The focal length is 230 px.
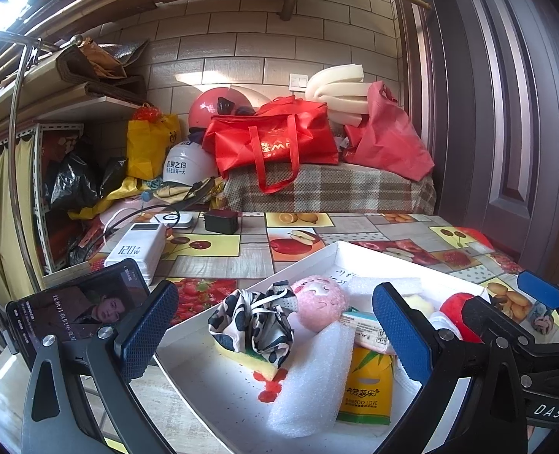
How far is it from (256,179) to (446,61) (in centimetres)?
87.7

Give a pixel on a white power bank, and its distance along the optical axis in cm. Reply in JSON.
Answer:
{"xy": [138, 250], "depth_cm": 28.5}

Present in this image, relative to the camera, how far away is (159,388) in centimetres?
13.9

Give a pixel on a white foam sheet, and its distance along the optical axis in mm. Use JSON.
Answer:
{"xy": [313, 383], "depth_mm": 117}

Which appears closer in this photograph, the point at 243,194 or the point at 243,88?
the point at 243,194

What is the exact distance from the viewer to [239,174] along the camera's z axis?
68.6cm

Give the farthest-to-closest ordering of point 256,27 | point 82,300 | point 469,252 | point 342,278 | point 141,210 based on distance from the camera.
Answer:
point 256,27
point 141,210
point 469,252
point 342,278
point 82,300

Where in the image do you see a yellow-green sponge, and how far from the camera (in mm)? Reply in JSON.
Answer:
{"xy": [246, 360], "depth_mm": 167}

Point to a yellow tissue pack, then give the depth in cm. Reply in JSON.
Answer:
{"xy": [370, 386], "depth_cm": 12.8}

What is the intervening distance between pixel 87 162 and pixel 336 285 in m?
0.96

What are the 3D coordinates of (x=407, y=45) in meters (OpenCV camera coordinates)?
(0.590, -0.819, 0.703)

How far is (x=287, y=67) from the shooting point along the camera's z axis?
87.1cm

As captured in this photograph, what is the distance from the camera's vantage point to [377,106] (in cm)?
63.3

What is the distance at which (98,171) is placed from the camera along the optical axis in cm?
69.3

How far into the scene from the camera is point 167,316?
91 millimetres

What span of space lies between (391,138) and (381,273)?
1.766 feet

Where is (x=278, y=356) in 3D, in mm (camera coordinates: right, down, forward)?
(0, 89, 143)

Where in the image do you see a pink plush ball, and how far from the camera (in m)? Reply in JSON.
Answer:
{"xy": [318, 301], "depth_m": 0.209}

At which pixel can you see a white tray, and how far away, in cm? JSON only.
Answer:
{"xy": [328, 251], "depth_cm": 33.9}

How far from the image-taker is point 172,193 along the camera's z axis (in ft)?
2.37

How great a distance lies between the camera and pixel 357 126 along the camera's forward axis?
0.79 metres

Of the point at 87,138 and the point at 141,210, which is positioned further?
the point at 87,138

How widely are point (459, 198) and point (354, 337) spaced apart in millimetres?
891
